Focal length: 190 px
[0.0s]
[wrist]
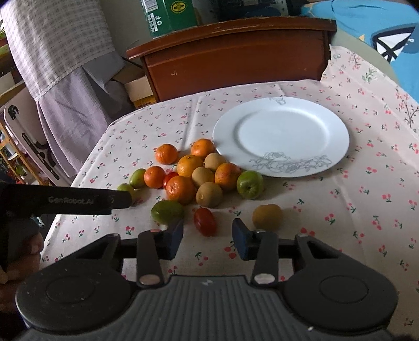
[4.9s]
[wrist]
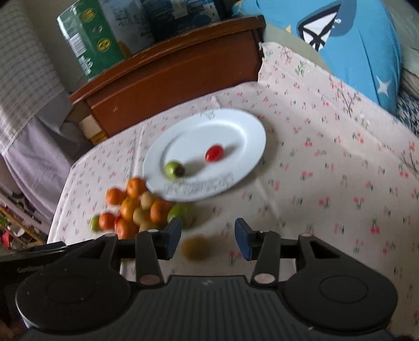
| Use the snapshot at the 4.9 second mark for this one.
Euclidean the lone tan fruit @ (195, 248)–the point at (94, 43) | 435 millimetres. |
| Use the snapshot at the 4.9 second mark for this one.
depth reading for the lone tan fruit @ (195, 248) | 184 millimetres. |
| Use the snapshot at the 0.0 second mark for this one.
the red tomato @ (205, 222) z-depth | 181 millimetres. |
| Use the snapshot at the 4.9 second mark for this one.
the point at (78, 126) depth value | 561 millimetres. |
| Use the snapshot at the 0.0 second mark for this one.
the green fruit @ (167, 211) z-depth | 194 millimetres. |
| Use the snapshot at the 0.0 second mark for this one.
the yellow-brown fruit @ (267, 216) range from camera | 161 millimetres. |
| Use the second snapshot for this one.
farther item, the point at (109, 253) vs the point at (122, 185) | The point at (122, 185). |
